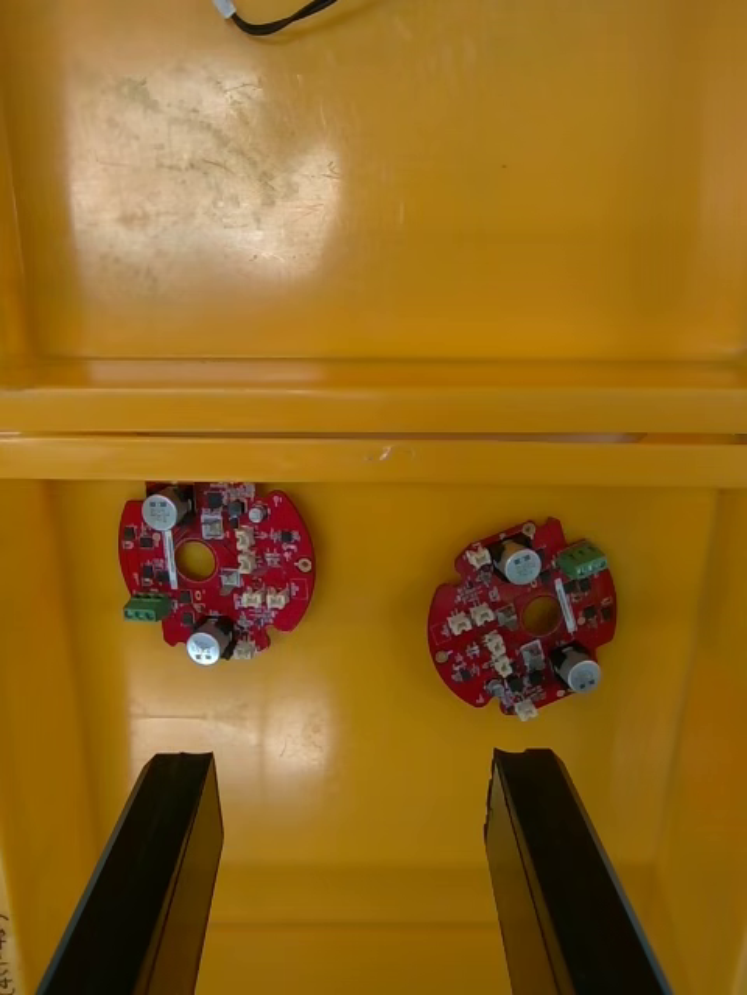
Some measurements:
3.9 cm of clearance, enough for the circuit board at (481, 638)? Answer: nope
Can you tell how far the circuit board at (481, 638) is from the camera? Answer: 10.9 in
